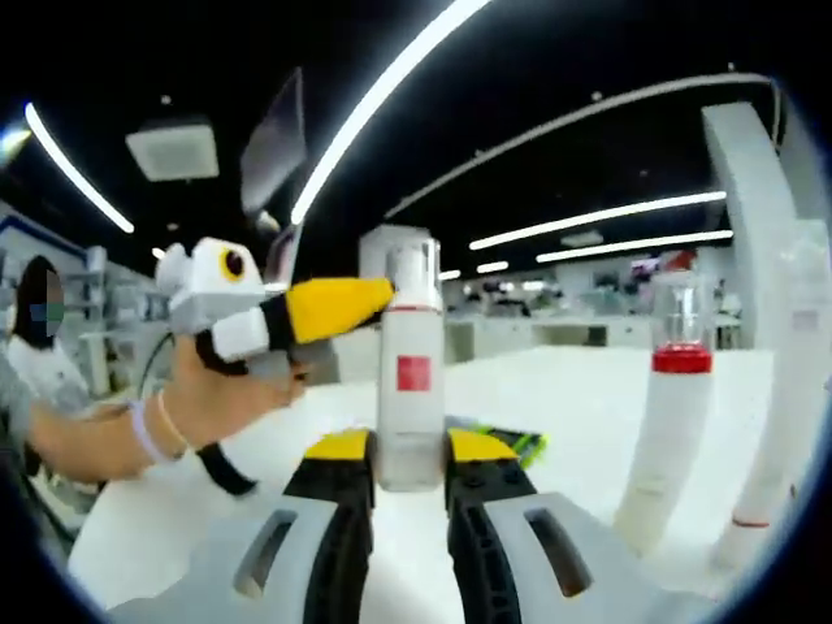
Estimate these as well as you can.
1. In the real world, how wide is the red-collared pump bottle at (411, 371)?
roughly 2.5 centimetres
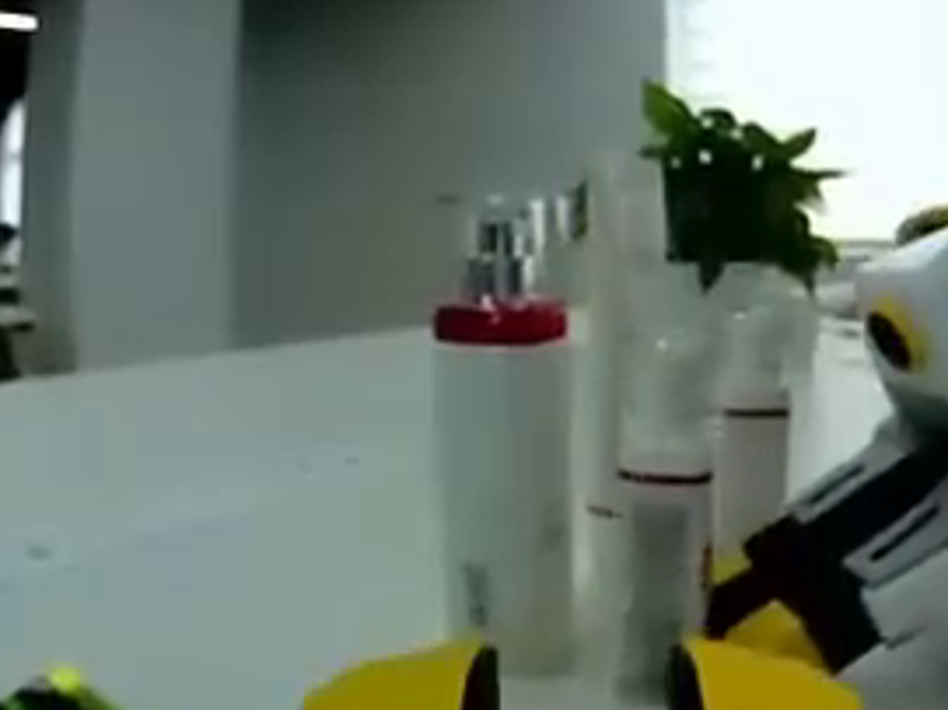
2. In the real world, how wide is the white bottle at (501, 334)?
roughly 4.2 centimetres
